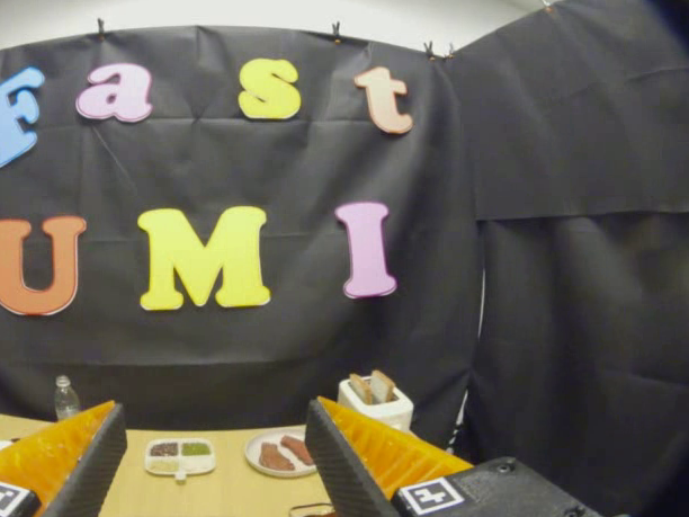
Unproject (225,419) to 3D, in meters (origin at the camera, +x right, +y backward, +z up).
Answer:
(-0.301, -0.889, -0.519)

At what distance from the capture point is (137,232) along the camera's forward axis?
84.5cm

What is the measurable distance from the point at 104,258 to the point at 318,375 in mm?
715

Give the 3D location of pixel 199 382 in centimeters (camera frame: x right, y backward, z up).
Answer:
(-37.1, -86.9, -38.6)

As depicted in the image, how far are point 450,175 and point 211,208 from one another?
85.4 cm

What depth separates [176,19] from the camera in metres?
1.018

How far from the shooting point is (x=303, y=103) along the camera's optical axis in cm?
108.1

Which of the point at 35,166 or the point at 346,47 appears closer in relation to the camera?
the point at 35,166

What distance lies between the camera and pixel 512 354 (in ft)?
3.562

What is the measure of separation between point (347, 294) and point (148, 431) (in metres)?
0.700

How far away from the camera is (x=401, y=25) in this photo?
1.384 metres

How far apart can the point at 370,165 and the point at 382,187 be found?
0.296 ft

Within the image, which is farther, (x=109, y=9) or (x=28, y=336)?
(x=109, y=9)

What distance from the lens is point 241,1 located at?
1.117m

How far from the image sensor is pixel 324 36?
1157 millimetres

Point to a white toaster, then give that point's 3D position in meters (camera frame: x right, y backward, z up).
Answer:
(377, 400), at (0.099, -0.788, -0.364)

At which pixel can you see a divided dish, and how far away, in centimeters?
(180, 455), 64.5 centimeters

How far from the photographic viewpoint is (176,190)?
90.1cm

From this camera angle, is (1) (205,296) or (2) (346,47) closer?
(1) (205,296)
